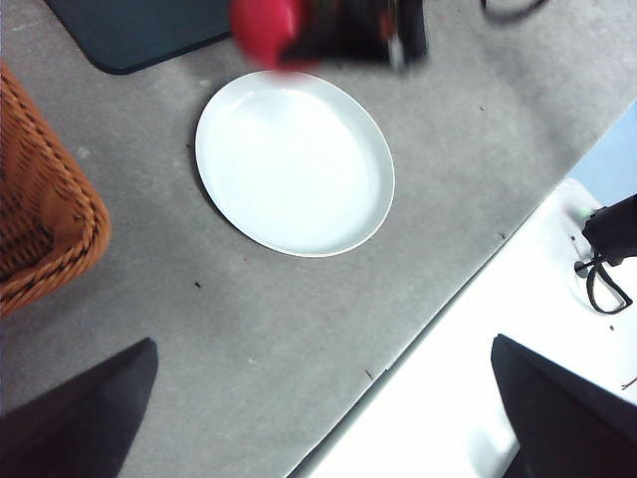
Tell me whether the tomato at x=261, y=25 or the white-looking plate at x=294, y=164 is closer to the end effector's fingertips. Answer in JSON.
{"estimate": "tomato"}
